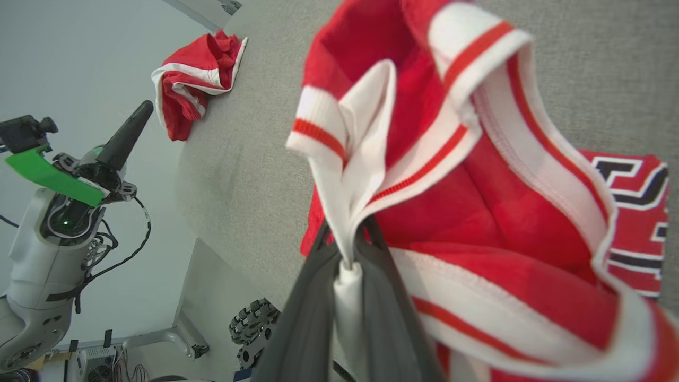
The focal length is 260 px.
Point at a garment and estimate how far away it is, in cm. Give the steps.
Pixel: (197, 72)
Opposite edges: (171, 55), (215, 94)
Apparent span = sqrt((215 - 171)**2 + (94 - 55)**2) = 59 px
Physical span ~ 9.1 cm
Distance = focal length * physical span / apparent span = 260 * 9.1 / 59 = 40.1 cm
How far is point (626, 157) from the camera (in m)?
0.12
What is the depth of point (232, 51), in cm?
44.1
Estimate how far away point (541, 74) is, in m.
0.16
